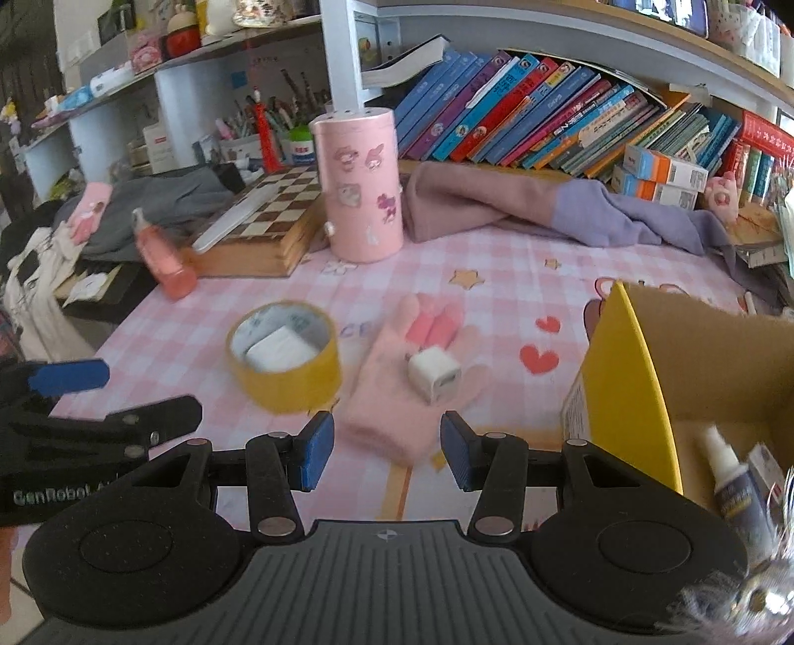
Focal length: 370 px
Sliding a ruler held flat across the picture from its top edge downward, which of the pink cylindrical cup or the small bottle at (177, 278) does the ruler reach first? The pink cylindrical cup
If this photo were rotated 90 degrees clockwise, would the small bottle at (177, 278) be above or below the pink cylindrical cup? Above
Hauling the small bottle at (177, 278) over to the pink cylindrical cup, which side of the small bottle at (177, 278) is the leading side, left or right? Right
